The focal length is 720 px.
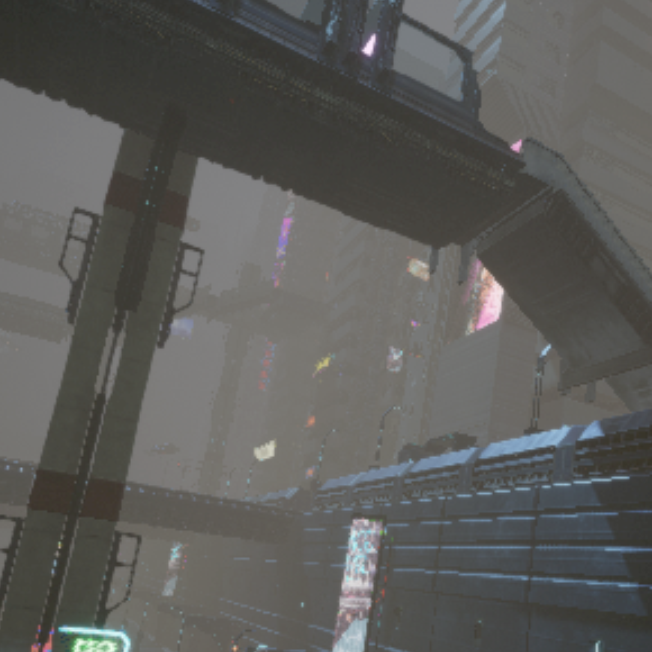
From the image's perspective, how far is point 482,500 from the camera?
2393cm

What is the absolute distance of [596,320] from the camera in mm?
24154

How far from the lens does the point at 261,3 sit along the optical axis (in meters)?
20.5

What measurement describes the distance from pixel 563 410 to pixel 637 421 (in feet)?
86.1

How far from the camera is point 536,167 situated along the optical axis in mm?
22607

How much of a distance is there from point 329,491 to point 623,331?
21.8m

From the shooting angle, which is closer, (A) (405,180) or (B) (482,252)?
(A) (405,180)

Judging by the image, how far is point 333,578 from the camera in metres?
34.9

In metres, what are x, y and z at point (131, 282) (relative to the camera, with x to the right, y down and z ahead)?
(-5.31, -1.04, 22.49)

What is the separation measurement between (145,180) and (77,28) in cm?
437

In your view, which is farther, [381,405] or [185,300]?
[185,300]

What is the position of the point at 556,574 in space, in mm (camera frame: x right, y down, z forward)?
(6534, 7090, 19012)

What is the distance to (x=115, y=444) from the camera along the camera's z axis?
71.1 ft

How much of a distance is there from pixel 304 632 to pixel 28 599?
20.0 meters

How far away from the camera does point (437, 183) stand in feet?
73.0

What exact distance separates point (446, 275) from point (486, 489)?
137ft

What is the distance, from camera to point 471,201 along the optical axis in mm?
22750

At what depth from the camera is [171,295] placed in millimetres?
23740

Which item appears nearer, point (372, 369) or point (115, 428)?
point (115, 428)

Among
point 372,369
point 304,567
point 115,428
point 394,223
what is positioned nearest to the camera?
point 115,428

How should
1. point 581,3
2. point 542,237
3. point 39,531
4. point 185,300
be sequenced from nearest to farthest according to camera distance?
point 39,531
point 542,237
point 581,3
point 185,300

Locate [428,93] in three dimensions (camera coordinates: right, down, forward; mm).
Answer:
(3076, -6481, 21692)

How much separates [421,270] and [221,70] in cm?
5092
